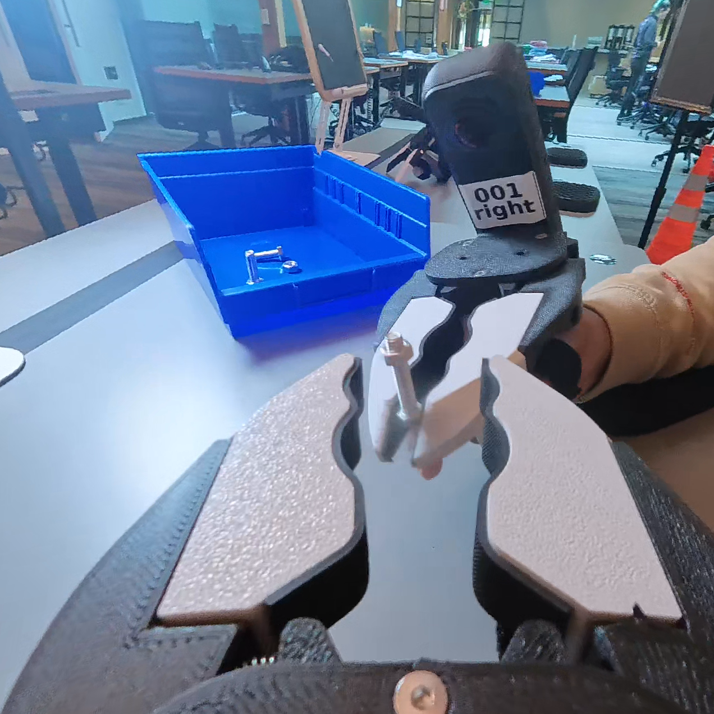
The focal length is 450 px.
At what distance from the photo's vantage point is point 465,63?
194 millimetres

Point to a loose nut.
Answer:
(290, 268)

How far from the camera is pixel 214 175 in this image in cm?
60.6

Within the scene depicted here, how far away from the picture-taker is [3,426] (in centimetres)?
34.1

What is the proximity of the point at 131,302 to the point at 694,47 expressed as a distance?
5.735 feet

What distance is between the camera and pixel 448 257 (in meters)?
0.239

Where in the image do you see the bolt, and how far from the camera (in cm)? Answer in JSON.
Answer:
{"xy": [403, 392], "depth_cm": 14.9}

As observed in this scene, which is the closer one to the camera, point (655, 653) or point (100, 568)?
point (655, 653)

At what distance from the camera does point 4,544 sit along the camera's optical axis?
0.260 metres

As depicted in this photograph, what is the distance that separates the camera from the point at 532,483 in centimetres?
7.8

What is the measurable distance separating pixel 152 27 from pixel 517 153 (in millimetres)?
4066

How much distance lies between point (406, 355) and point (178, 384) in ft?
0.903

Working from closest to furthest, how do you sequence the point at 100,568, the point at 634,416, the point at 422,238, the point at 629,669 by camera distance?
the point at 629,669 → the point at 100,568 → the point at 634,416 → the point at 422,238

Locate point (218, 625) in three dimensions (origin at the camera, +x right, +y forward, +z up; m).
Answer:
(-0.018, 0.062, -0.037)

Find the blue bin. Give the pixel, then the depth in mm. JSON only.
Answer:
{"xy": [293, 231], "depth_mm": 660}

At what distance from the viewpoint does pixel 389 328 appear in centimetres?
20.7

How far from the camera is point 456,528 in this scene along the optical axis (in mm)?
245

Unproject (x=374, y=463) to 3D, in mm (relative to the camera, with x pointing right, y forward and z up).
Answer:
(15, 292, -71)

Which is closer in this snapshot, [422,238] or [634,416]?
[634,416]

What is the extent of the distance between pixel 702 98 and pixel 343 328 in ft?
5.259
